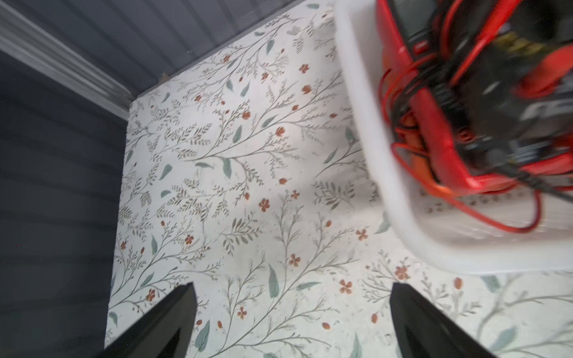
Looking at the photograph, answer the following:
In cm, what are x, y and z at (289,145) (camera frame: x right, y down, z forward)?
(0.5, -4.5, 30.1)

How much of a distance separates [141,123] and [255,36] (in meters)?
0.292

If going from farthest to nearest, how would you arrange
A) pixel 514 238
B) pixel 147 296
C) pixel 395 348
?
pixel 147 296, pixel 395 348, pixel 514 238

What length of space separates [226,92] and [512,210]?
1.349ft

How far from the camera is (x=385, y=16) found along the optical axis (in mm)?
173

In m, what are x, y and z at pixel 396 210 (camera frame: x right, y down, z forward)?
(0.073, 0.020, 0.137)

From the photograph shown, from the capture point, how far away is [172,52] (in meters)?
0.458

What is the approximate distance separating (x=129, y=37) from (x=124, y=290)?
0.441m

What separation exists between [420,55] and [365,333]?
9.34 inches

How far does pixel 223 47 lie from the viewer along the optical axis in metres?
0.428

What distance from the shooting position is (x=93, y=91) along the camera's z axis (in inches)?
16.81

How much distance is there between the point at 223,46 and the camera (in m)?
0.435

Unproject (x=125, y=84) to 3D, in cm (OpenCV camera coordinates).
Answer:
(-36.6, -20.1, 47.9)

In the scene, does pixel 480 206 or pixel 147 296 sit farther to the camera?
pixel 147 296

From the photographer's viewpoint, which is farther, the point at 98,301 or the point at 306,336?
the point at 98,301

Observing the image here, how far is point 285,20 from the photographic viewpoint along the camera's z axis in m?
0.385

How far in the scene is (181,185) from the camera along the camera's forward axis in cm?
35.5

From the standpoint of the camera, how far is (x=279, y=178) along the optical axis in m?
0.291

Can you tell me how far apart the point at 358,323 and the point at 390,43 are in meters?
0.247

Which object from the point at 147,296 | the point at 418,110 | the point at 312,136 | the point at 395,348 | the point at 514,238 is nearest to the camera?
the point at 514,238

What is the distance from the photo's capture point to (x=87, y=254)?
343 mm

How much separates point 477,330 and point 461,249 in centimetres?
12.3

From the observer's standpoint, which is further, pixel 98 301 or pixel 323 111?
pixel 98 301
